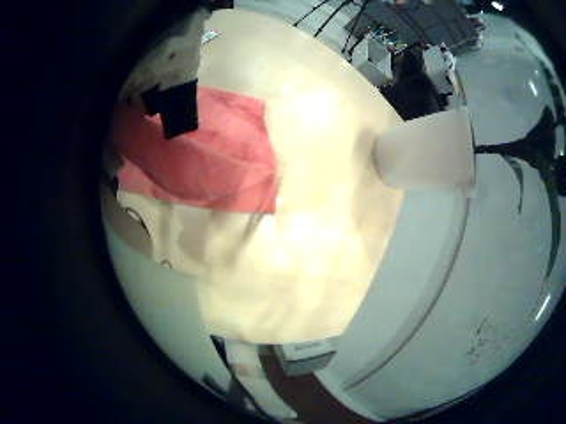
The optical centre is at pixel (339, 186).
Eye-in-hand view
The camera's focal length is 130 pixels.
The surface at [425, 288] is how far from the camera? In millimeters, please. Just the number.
515
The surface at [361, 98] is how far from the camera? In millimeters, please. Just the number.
286
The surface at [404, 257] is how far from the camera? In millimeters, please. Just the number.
679
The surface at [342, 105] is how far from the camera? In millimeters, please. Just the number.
259
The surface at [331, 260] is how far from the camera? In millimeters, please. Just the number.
267
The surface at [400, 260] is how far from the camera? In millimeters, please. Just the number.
685
